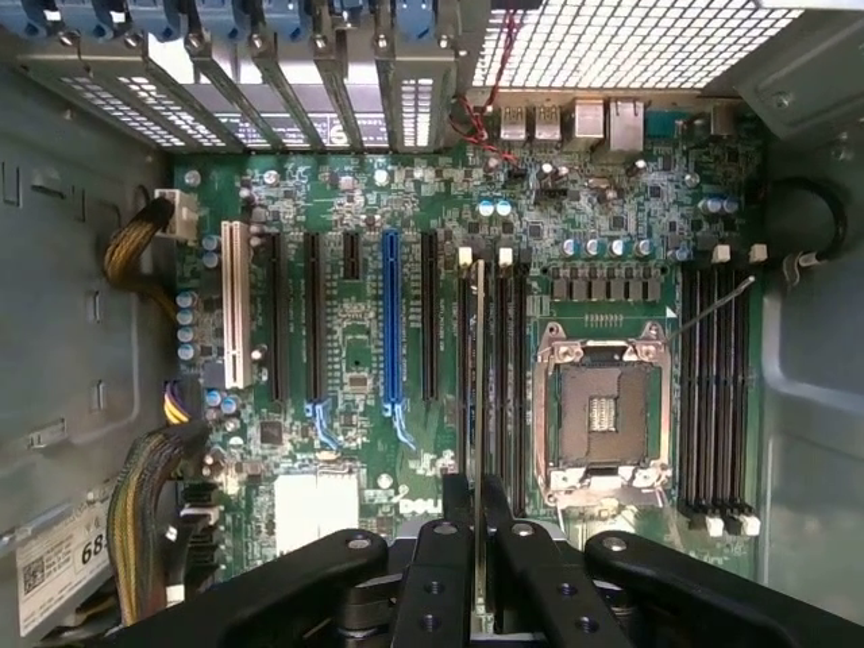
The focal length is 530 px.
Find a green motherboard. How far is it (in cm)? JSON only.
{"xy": [353, 203], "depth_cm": 28.4}
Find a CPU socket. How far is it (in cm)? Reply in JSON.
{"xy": [601, 407], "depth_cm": 29.3}
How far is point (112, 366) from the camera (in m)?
0.236
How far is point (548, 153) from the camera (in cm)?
28.5
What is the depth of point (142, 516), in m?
0.206
